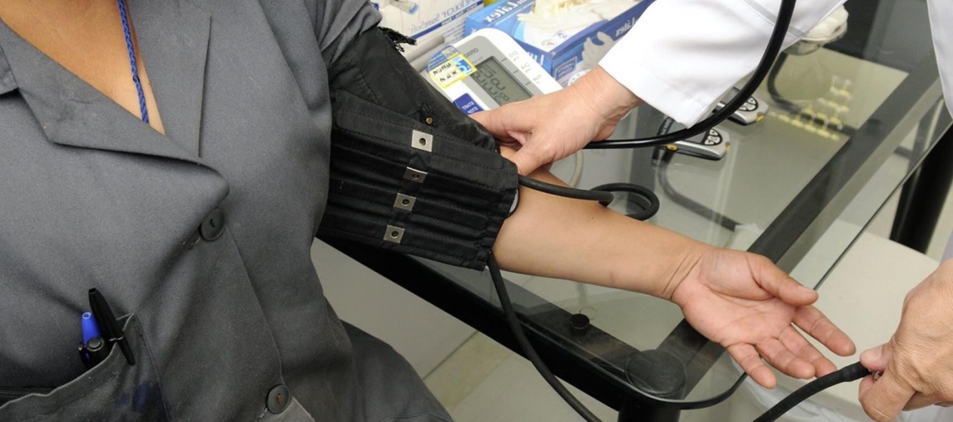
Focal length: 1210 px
the digital blood pressure monitor/the white lab coat cuff located at column 655, row 91 farther from lens ... the digital blood pressure monitor
pixel column 290, row 257 range from camera ... 93.7 cm
the black blood pressure cuff located at column 410, row 163 depth ... 101.5 cm
pixel column 352, row 291 z distance from camera ... 157.8 cm
camera-to-pixel column 58, row 167 distance ... 83.1 cm
distance camera to pixel column 707, row 334 ... 101.6 cm
pixel column 707, row 334 → the white lab coat cuff located at column 655, row 91 length ... 21.7 cm
